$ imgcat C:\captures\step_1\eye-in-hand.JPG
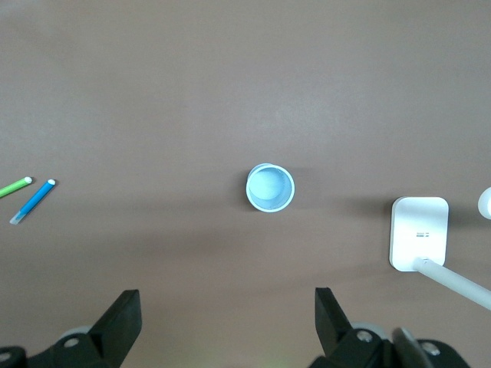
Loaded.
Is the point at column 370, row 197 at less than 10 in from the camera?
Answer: no
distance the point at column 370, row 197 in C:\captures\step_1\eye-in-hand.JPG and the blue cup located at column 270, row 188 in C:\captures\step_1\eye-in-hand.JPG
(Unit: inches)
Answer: It's about 8.7 in.
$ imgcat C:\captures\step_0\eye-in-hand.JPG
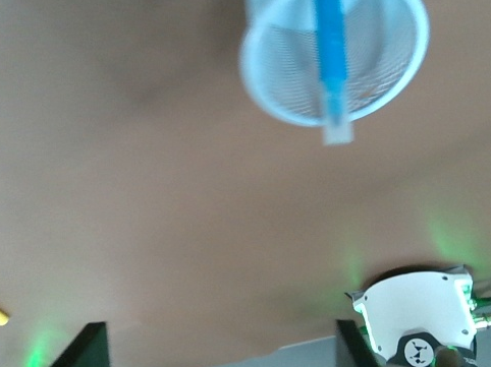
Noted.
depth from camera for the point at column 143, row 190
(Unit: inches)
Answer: That's 16.9 in.
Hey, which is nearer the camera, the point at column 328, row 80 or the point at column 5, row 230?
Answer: The point at column 328, row 80, by the look of it.
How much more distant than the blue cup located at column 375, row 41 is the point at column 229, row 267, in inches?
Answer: About 13.6 in.
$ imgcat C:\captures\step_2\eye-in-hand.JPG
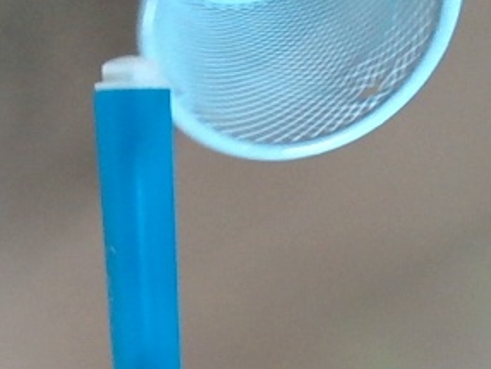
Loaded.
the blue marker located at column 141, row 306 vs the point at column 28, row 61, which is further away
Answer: The point at column 28, row 61 is further away.
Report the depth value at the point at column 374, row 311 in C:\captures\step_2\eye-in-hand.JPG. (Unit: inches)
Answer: Roughly 17.7 in.
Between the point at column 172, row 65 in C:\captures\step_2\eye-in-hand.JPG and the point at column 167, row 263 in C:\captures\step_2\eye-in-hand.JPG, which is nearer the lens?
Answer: That's the point at column 167, row 263 in C:\captures\step_2\eye-in-hand.JPG.
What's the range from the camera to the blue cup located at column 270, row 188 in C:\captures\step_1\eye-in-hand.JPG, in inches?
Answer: That's 25.3 in.
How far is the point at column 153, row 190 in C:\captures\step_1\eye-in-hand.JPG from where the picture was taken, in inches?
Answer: It's roughly 25.6 in from the lens.
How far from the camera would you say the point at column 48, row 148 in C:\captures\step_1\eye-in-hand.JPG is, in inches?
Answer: Around 25.1 in.
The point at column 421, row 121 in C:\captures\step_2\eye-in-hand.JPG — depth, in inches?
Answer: About 13.7 in.
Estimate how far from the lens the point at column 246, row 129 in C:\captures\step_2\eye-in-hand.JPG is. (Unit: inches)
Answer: About 8.7 in from the camera.
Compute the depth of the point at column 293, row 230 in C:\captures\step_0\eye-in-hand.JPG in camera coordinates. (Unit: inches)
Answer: Depth: 19.6 in.
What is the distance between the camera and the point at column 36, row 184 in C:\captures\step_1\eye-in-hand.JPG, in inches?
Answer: 25.4 in, roughly.
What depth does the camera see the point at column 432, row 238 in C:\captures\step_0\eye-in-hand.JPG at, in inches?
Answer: That's 20.6 in.
